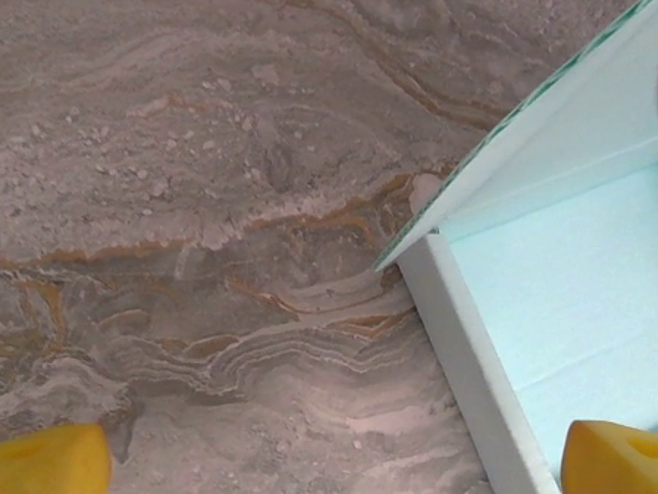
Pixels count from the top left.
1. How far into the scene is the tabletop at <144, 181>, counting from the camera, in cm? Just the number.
19.4
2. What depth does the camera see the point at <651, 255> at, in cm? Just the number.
21.9
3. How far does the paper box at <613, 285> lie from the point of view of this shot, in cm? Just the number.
21.4
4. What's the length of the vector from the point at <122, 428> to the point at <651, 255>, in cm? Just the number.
19.9
